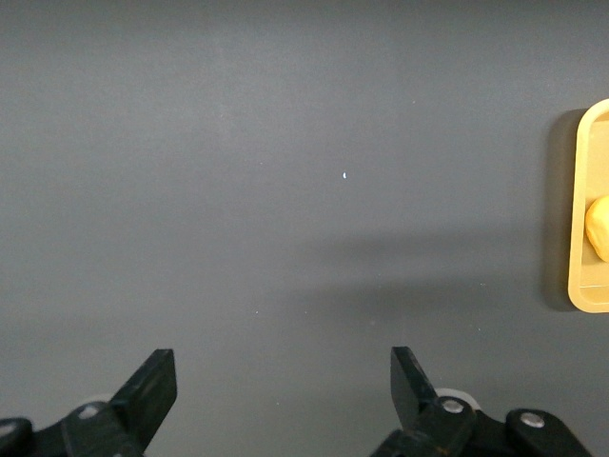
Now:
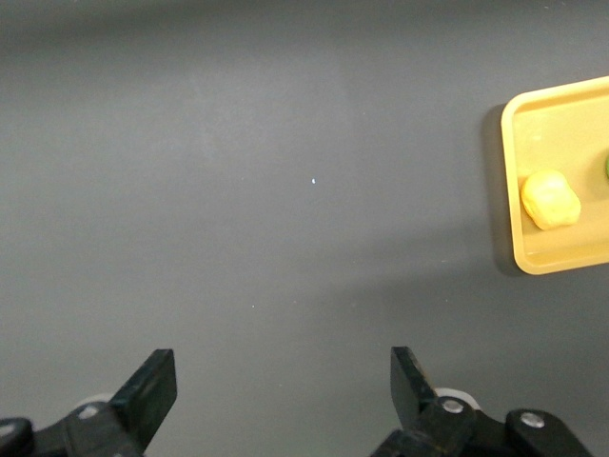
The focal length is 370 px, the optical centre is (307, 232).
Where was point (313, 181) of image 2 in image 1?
[344, 175]
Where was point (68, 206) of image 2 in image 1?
[53, 172]
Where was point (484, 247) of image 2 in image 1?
[532, 273]
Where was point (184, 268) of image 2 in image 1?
[181, 260]
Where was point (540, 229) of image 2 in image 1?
[603, 261]
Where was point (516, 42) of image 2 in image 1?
[608, 34]
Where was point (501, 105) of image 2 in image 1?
[578, 110]
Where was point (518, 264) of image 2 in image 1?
[569, 296]
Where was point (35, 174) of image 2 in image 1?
[17, 131]
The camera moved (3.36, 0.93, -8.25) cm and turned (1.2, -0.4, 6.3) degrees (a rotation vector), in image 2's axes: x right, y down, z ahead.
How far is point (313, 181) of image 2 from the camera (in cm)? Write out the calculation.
Same point in image 1: (344, 175)
Lens distortion: small
Without the rotation = (344, 175) rotated by (-1.2, 0.4, -6.3) degrees = (340, 179)
Parallax in x = 340 - 313 = 27 px
Pixels from centre = 340 - 307 = 33 px
Depth = (focal length * move right - pixels from centre * move ahead) / parallax = (370 * 3.36 - 33 * (-8.25)) / 27 = (1243.2 - (-272.25)) / 27 = 1515.45 / 27 = 56.1 cm
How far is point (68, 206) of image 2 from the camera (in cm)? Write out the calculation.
Same point in image 1: (53, 172)
Lens distortion: small
Without the rotation = (53, 172) rotated by (-1.2, 0.4, -6.3) degrees = (53, 208)
Parallax in x = 53 - 68 = -15 px
Pixels from centre = 53 - 307 = -254 px
Depth = (focal length * move right - pixels from centre * move ahead) / parallax = (370 * 3.36 - (-254) * (-8.25)) / (-15) = (1243.2 - 2095.5) / (-15) = -852.3 / (-15) = 56.8 cm
